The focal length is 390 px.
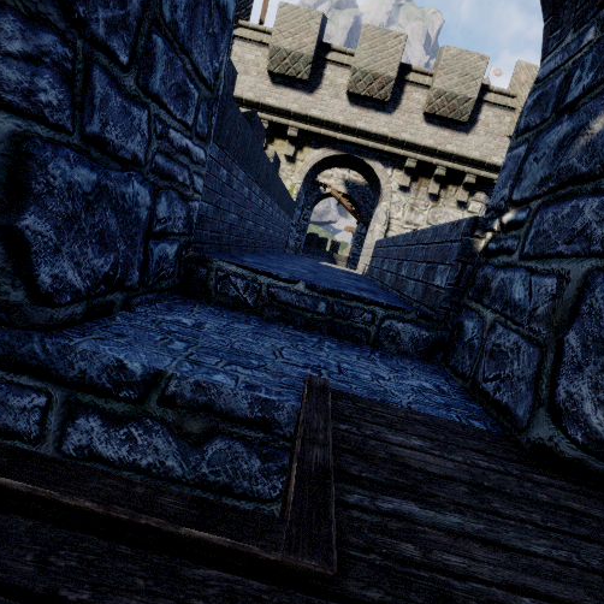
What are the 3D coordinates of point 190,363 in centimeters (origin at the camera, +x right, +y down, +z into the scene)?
(-66, 37, 225)

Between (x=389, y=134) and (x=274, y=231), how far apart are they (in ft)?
18.2

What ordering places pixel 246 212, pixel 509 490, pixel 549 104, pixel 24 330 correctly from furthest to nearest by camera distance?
1. pixel 246 212
2. pixel 549 104
3. pixel 24 330
4. pixel 509 490

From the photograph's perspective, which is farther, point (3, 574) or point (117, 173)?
point (117, 173)

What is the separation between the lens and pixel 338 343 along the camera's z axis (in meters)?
3.69

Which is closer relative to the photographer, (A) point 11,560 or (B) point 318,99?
(A) point 11,560

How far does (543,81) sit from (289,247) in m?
11.6

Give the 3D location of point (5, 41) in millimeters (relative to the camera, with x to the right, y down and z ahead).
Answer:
(-1222, -1066, 1659)

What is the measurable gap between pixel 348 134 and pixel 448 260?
1020cm

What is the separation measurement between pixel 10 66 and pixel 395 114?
12.7 m

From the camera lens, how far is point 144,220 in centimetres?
292

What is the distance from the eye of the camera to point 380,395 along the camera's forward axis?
8.38 feet

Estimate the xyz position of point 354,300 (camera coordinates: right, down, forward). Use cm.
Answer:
(52, -1, 387)

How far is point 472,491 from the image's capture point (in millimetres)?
1565

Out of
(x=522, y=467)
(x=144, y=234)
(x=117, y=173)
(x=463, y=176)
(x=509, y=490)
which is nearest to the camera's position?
(x=509, y=490)

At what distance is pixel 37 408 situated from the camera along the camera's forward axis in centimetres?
214

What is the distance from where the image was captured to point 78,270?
226cm

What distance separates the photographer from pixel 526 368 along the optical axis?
2.41m

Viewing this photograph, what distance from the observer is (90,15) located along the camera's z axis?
1.91 meters

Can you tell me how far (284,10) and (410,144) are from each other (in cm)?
542

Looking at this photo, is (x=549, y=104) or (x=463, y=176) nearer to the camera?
(x=549, y=104)

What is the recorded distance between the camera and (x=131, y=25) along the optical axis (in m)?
2.24

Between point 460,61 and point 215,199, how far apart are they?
10.9 meters
